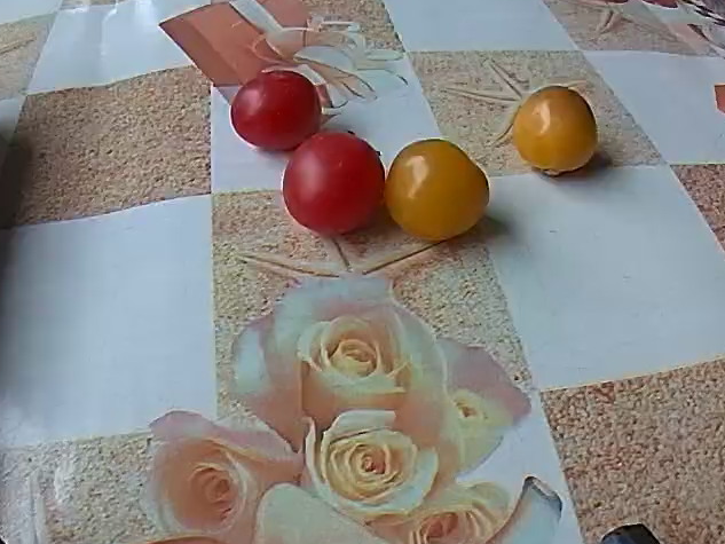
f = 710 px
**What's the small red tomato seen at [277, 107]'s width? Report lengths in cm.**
Something like 2.4 centimetres.

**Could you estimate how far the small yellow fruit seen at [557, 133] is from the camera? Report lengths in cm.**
16.5 centimetres from the camera.

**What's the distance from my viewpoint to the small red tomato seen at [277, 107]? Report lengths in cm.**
Estimated at 17.3 centimetres.

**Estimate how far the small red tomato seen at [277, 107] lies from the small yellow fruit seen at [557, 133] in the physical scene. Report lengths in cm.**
About 7.1 centimetres.

